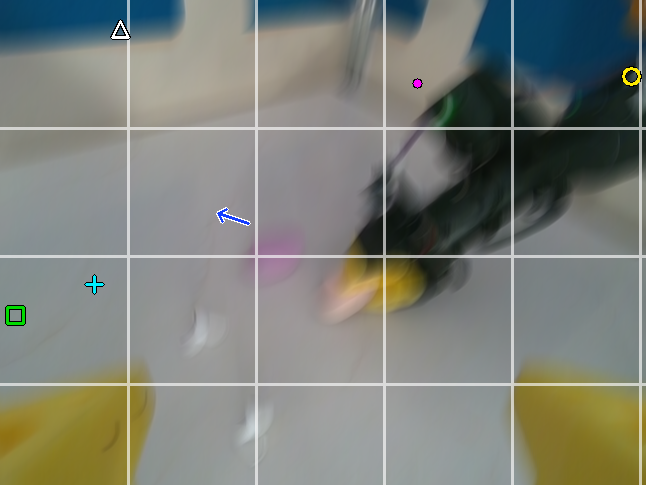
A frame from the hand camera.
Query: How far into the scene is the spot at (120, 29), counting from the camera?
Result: ~20.6 inches
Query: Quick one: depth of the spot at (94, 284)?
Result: ~15.1 inches
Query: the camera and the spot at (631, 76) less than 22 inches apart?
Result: yes
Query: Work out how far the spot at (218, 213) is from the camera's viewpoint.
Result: ~19.1 inches
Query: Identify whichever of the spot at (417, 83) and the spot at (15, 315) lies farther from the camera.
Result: the spot at (417, 83)
